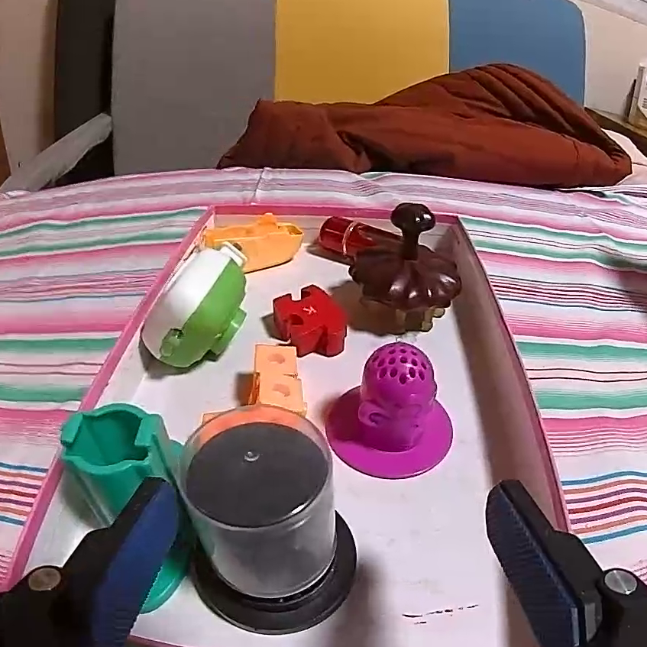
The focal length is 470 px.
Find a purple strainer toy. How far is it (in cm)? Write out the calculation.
Location: (392, 428)
Endpoints: (358, 470), (433, 372)
Apparent size = √((433 − 358)² + (470 − 372)²) = 123 px
Actual size ≈ 5.2 cm
Depth = focal length × actual size / apparent size = 470 × 5.2 / 123 = 19.9 cm
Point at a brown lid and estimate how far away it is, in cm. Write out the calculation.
Location: (404, 276)
Endpoints: (387, 245), (453, 298)
Apparent size = √((453 − 387)² + (298 − 245)²) = 85 px
Actual size ≈ 4.8 cm
Depth = focal length × actual size / apparent size = 470 × 4.8 / 85 = 26.5 cm
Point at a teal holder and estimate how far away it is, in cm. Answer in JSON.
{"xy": [120, 445], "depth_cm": 14.8}
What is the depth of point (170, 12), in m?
0.786
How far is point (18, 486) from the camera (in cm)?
18.0
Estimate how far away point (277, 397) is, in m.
0.195
